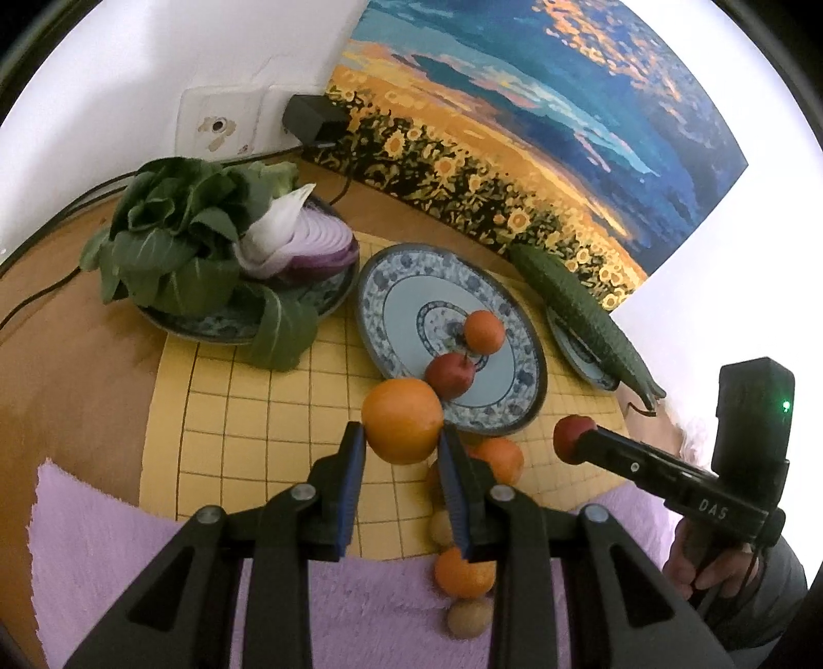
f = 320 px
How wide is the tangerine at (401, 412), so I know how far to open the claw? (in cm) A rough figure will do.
It's about 3 centimeters across.
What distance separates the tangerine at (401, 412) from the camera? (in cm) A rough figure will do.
11 centimeters or so.
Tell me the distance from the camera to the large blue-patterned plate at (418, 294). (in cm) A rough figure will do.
25 centimeters from the camera.
